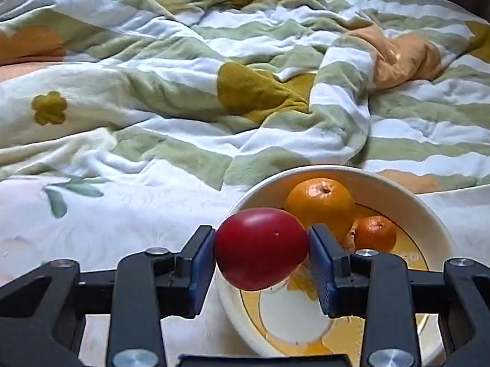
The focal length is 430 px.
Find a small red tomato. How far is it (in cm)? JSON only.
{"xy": [261, 248], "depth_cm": 13.1}
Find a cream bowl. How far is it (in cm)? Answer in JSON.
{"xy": [429, 214], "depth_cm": 34.9}
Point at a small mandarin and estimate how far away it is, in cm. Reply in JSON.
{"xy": [375, 233], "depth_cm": 33.0}
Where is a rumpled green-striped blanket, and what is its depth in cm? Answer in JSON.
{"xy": [146, 74], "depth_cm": 73.6}
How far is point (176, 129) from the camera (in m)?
0.706
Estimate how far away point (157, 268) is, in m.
0.104
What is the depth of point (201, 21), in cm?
98.8
